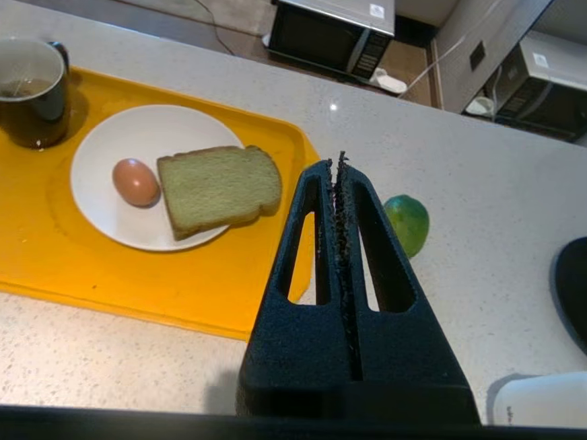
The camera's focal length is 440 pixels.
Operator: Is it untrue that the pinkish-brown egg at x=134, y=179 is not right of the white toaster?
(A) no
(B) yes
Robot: (A)
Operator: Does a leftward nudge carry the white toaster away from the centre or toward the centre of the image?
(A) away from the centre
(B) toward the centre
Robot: (B)
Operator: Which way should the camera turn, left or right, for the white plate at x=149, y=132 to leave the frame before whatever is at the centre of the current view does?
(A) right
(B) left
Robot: (A)
